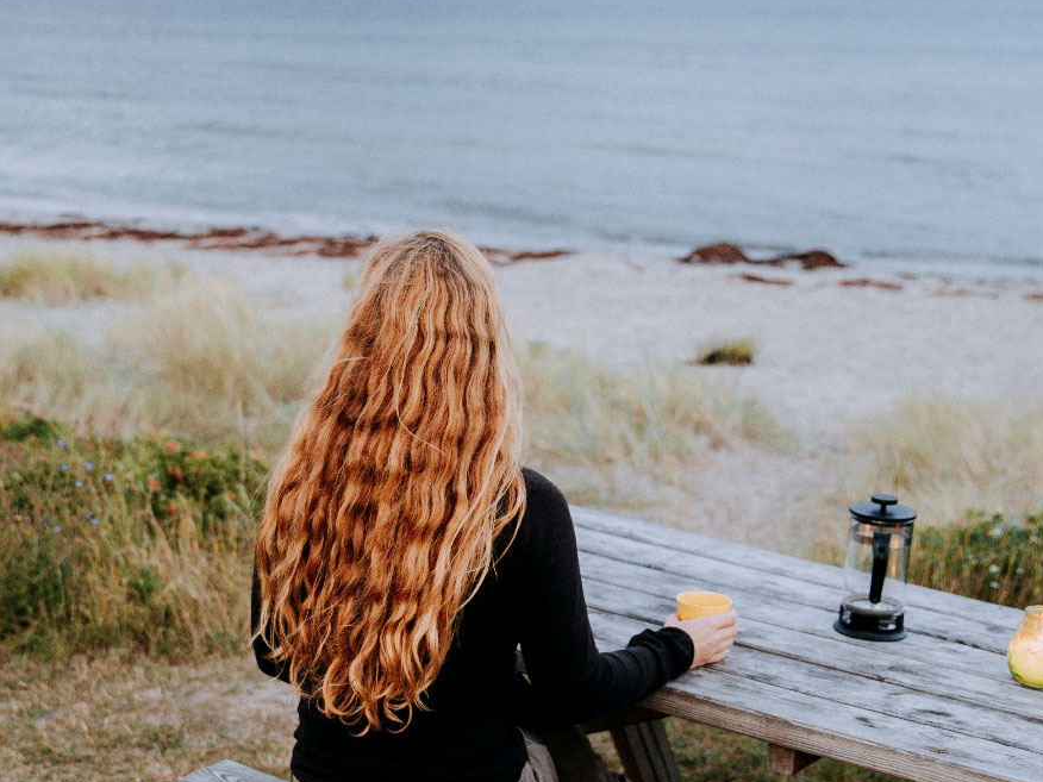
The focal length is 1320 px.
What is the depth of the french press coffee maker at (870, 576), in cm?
287.5
